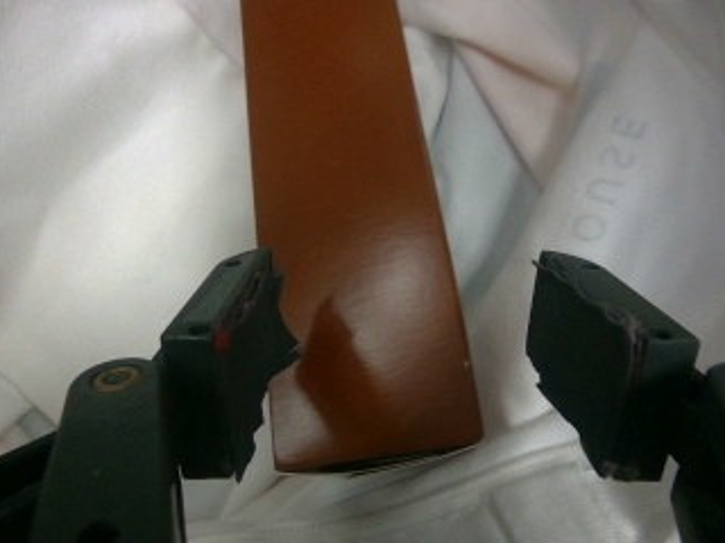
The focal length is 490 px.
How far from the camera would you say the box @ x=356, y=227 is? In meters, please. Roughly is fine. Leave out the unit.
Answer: 0.13
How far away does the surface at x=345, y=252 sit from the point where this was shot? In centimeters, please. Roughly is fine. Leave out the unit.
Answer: 12
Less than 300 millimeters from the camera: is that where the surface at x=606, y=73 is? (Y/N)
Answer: Y
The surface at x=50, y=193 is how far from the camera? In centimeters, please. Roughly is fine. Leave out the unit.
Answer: 19
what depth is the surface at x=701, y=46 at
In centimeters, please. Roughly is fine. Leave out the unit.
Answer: 14
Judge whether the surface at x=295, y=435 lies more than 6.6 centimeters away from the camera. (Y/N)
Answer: Y
